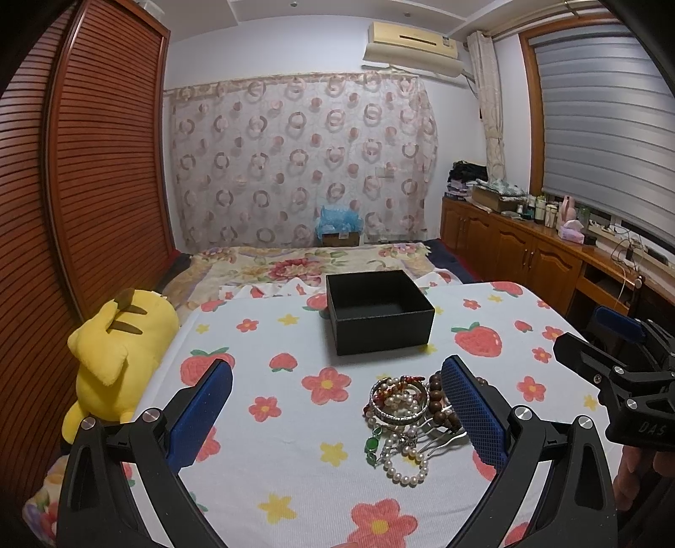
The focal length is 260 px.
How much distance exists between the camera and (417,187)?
210.0 centimetres

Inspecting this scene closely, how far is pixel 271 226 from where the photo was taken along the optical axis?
2.141 m

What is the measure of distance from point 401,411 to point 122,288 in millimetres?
1024

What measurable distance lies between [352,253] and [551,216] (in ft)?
4.576

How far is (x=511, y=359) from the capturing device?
0.294 m

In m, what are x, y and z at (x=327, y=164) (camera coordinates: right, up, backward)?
(-0.079, 1.015, -1.987)

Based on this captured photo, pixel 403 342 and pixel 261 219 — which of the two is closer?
pixel 403 342

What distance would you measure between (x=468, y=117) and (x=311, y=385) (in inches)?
104.86

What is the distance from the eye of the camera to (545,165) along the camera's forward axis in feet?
4.433

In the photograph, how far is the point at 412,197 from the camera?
213.5cm

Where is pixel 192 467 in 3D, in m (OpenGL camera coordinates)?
(-0.138, -0.173, -0.174)

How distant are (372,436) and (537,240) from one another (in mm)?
1542

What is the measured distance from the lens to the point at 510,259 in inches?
55.99

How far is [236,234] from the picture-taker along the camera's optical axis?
83.38 inches

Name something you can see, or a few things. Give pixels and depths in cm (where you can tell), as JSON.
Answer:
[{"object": "yellow plush toy", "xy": [120, 342], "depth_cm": 42.9}, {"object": "wooden wardrobe", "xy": [88, 177]}, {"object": "floral blanket", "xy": [312, 263], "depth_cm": 134.7}]

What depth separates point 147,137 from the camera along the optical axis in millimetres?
809

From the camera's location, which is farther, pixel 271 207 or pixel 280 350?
pixel 271 207

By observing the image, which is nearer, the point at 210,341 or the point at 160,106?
the point at 210,341
